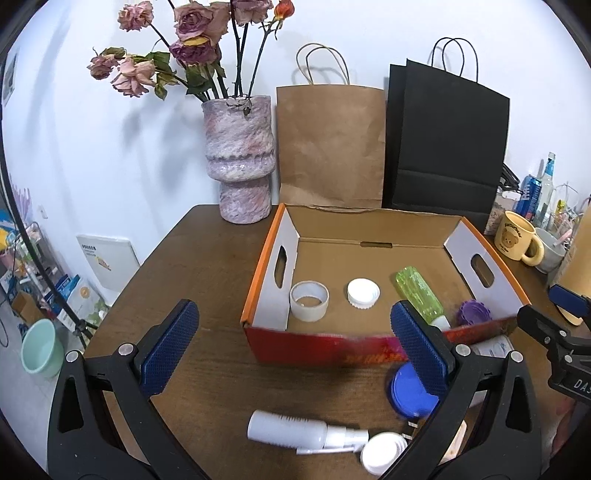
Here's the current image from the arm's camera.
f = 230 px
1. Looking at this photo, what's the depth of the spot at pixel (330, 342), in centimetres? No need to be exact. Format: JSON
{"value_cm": 16}
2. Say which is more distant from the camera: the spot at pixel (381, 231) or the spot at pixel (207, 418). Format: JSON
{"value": "spot at pixel (381, 231)"}
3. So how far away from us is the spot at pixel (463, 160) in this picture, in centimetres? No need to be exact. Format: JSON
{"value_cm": 32}
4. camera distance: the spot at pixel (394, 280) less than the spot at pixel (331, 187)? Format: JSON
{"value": true}
